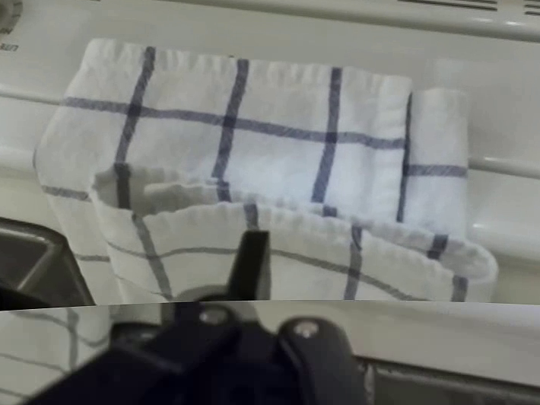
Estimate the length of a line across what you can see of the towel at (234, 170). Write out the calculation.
Physical span ≈ 15.8 cm
Opposite edges: (36, 172), (465, 168)
Apparent span = √((465 − 36)² + (172 − 168)²) = 429 px
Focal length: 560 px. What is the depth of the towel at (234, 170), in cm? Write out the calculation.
Depth = focal length × physical span / apparent span = 560 × 15.8 / 429 = 20.6 cm
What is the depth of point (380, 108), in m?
0.196
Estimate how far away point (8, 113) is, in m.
0.223
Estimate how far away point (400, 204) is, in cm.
19.2
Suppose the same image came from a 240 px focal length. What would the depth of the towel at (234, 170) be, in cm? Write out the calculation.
Depth = focal length × physical span / apparent span = 240 × 15.8 / 429 = 8.8 cm
